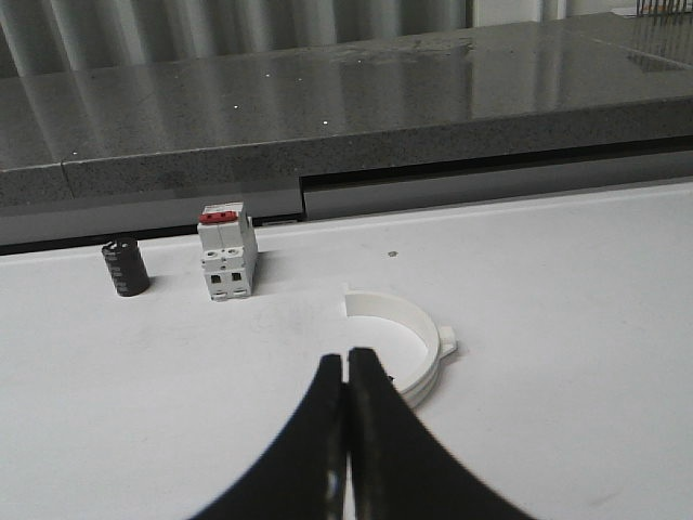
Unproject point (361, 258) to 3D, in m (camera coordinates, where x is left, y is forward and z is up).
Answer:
(-0.017, 0.507, -0.010)

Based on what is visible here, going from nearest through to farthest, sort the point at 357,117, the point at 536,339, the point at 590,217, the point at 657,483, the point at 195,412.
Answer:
the point at 657,483 < the point at 195,412 < the point at 536,339 < the point at 590,217 < the point at 357,117

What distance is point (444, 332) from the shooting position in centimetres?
38.3

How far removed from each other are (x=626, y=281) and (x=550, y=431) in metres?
0.180

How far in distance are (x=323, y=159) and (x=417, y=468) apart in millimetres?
483

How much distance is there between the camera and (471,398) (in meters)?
0.341

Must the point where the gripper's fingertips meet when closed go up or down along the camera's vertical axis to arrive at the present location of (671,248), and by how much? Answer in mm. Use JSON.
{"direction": "up", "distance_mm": 31}

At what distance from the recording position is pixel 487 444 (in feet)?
1.015

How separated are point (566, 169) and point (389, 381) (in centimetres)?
54.0

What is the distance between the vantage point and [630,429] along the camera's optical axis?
1.014 ft

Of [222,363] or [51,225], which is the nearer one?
[222,363]

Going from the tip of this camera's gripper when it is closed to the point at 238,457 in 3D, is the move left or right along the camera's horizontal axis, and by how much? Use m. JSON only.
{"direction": "left", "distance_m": 0.065}

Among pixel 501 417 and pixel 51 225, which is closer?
pixel 501 417

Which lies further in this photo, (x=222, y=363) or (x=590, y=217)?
(x=590, y=217)

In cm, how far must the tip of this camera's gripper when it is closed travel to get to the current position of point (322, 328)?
30.6

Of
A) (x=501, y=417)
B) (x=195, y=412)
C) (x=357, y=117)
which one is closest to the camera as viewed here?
(x=501, y=417)

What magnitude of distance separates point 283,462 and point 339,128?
0.500 meters

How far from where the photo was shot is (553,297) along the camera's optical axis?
0.424 m

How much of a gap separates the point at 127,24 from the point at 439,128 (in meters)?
0.739

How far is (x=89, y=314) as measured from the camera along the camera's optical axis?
0.471 metres

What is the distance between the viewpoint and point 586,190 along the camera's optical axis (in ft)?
1.904

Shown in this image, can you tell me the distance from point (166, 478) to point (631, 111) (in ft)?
1.681

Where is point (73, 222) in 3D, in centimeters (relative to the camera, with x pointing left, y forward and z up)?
(29.0, 57.7, 2.7)

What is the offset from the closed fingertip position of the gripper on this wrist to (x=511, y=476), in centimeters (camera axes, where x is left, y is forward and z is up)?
(-8.8, 17.4, -9.1)

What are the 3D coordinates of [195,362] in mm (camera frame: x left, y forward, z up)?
(110, 400, -86)

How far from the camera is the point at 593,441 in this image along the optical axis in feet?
0.998

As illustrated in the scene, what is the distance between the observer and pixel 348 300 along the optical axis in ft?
1.410
